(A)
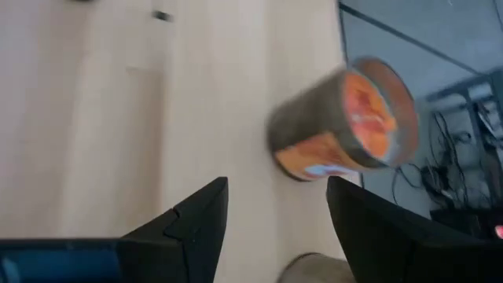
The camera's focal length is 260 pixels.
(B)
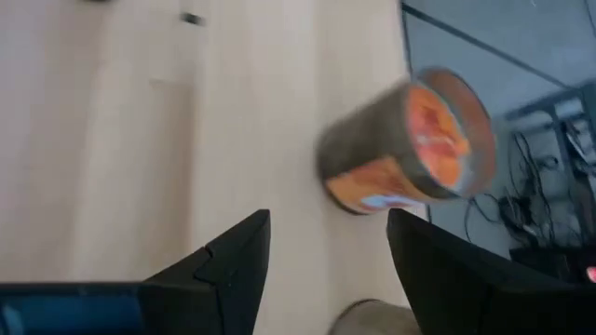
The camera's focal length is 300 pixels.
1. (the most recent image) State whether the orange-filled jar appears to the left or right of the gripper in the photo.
Right
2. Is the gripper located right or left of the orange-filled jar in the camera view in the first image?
Left
